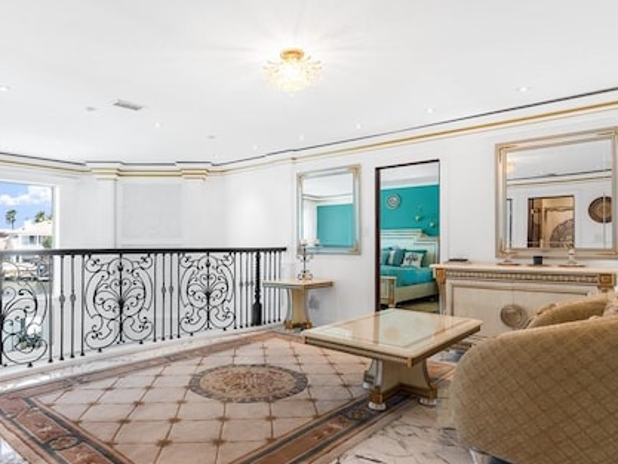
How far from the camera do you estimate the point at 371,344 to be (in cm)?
279

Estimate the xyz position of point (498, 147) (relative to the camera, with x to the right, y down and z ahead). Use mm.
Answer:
(2076, -926, 5065)

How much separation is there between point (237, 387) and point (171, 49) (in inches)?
105

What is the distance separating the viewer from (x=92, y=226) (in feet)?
23.5

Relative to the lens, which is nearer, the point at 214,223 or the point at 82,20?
the point at 82,20

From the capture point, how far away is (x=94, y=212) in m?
7.17

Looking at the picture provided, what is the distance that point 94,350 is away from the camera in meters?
4.05

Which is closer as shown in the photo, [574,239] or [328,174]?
[574,239]

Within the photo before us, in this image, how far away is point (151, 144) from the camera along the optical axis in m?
6.07

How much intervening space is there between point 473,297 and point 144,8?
13.2 feet

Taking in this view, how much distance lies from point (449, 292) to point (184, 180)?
4904 millimetres

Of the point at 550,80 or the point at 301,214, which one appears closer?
the point at 550,80

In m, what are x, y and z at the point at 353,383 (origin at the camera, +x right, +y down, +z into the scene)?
(0.35, 1.25, 3.45)

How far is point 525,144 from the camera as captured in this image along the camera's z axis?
4.92 m

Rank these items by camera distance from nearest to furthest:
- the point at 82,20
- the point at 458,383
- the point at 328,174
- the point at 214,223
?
the point at 458,383 < the point at 82,20 < the point at 328,174 < the point at 214,223

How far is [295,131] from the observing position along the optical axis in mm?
5634

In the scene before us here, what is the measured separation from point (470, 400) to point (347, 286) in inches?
158

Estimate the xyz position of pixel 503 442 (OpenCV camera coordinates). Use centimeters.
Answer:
(89, 99, 203)

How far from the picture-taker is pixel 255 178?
715cm

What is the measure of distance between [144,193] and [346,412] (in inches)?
232

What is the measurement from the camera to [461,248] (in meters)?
5.22

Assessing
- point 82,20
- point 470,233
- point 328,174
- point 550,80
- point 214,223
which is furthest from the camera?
point 214,223

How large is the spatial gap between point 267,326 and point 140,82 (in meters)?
3.45
